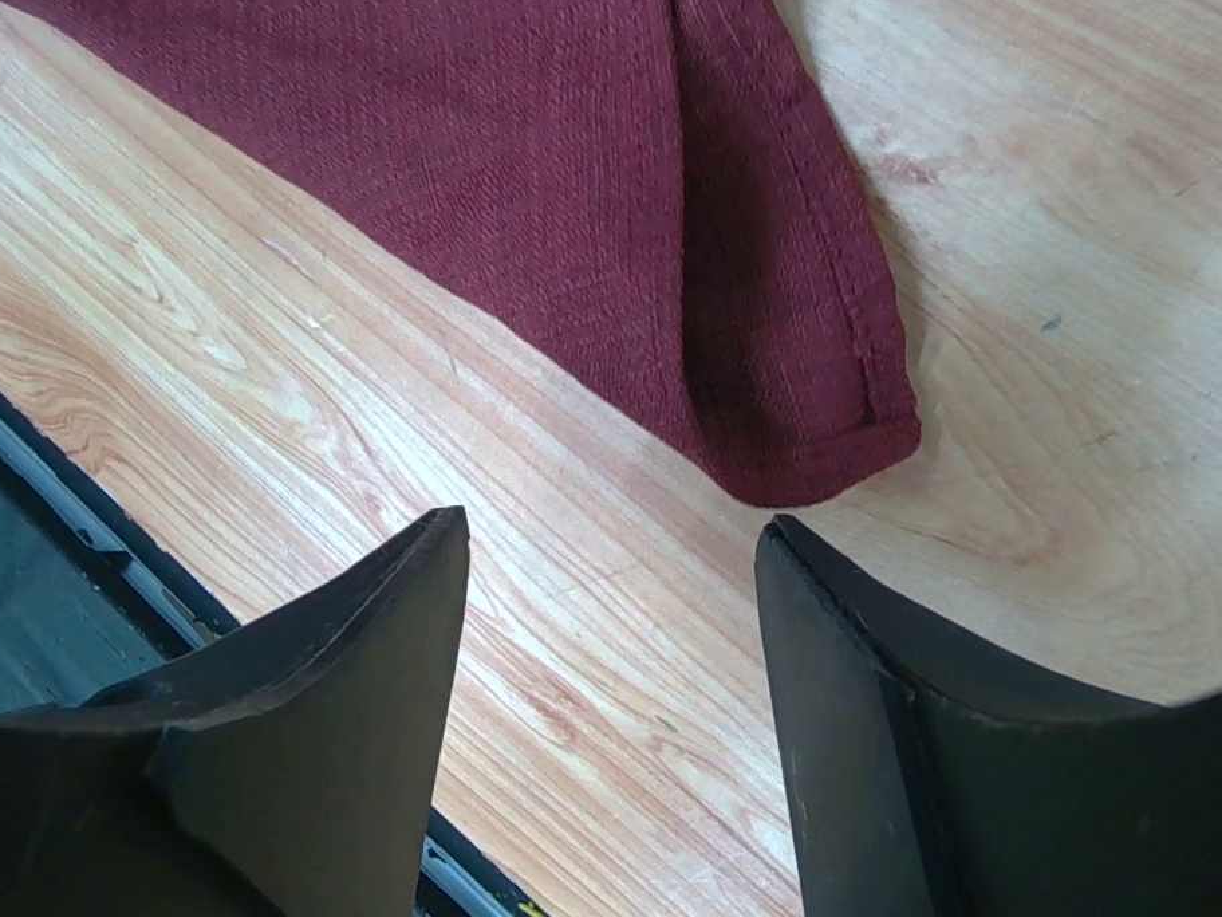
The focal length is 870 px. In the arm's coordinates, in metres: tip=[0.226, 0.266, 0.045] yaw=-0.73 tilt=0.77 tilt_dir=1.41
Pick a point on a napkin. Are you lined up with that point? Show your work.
Napkin: at (570, 153)
Where the gripper would land, going straight down: (682, 478)
Gap right in the image ≈ -0.021 m
Gap up in the image ≈ 0.064 m
Image right, in the arm's axes = (cos(yaw), sin(yaw)) = (cos(-0.73), sin(-0.73)) = (0.745, -0.667)
Image up, in the arm's axes = (-sin(yaw), cos(yaw)) = (0.667, 0.745)
Move = gap right × image right + gap up × image up = -0.021 × (0.745, -0.667) + 0.064 × (0.667, 0.745) = (0.027, 0.062) m
Target = tip + move = (0.226, 0.266) + (0.027, 0.062) = (0.253, 0.328) m
Length of the move = √(0.027² + 0.062²) = 0.068 m
Lined up (within 0.02 m)? 0.068 ≥ 0.02, so no
